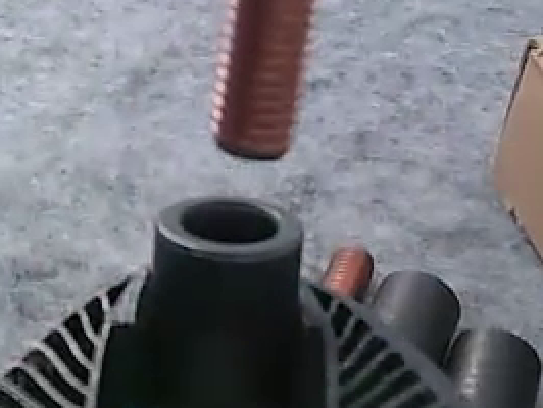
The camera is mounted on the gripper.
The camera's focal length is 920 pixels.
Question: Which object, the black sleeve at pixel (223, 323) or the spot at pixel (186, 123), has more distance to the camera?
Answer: the spot at pixel (186, 123)

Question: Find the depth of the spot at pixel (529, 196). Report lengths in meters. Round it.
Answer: approx. 0.23 meters

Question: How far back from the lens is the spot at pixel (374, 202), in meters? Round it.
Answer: approx. 0.24 meters

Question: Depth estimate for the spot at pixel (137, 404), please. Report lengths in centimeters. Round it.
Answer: approx. 11 centimeters

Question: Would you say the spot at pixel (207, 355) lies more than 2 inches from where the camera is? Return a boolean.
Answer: true

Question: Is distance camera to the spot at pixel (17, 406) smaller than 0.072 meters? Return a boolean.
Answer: false

